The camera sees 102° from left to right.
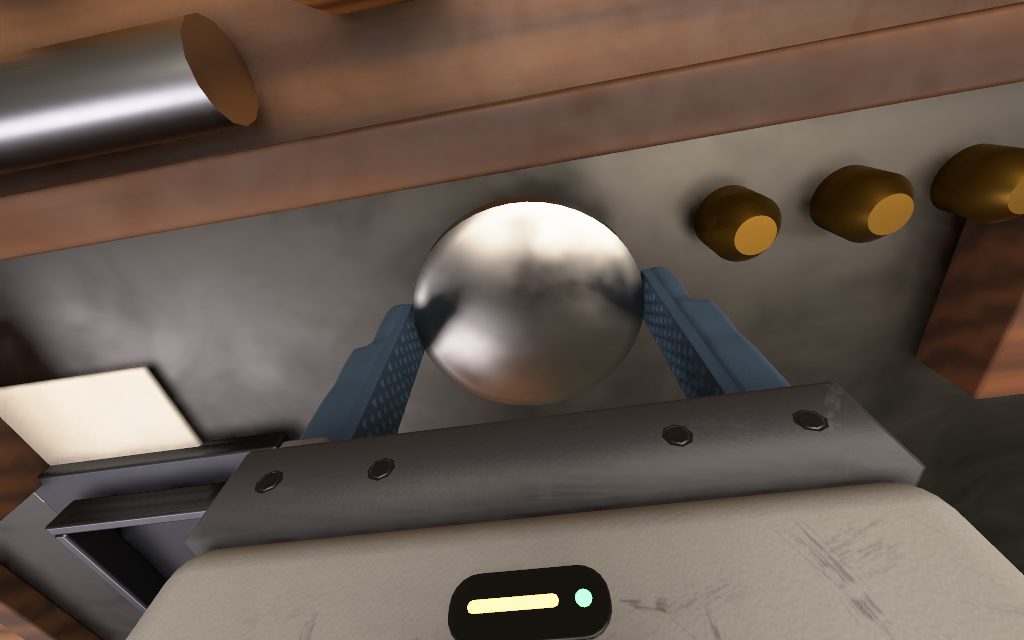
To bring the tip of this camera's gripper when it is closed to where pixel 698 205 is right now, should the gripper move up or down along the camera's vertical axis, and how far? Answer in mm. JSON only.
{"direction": "up", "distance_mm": 46}

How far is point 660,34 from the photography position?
179 millimetres

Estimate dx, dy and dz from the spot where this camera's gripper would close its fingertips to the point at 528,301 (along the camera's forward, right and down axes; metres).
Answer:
(-0.013, 0.000, -0.002)

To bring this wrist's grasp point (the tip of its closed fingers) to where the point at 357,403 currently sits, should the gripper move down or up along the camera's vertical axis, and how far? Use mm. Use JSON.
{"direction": "down", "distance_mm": 27}

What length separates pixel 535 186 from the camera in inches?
7.06

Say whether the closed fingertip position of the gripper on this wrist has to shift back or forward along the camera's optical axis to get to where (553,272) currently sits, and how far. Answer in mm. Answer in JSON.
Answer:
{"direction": "back", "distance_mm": 19}

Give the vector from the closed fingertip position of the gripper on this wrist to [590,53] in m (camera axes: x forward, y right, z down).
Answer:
(0.019, 0.028, -0.112)

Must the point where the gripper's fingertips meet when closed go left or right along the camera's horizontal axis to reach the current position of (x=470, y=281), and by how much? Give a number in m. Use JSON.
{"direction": "left", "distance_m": 0.021}

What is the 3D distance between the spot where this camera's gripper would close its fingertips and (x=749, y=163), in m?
0.112

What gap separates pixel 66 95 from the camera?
15.5 cm

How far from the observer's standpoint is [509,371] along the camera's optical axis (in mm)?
166

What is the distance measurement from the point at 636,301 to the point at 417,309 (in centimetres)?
8.0

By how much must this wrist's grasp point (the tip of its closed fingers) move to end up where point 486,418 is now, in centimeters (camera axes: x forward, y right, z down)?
(8.1, -2.1, 6.2)

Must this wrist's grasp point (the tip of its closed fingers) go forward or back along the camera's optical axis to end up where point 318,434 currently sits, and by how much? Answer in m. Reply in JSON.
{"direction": "back", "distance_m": 0.062}

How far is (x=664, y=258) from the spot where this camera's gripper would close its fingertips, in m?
0.077

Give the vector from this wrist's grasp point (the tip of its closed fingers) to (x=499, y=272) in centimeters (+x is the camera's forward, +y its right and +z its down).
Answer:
(-1.9, -1.1, -1.2)

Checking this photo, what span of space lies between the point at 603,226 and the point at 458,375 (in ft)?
0.261

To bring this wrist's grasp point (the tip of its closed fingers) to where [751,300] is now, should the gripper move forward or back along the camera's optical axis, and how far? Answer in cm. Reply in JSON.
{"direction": "forward", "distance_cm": 4.3}

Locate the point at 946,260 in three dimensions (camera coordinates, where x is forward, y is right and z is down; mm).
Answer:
(196, 205, -28)

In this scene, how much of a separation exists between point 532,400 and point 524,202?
3.20 inches
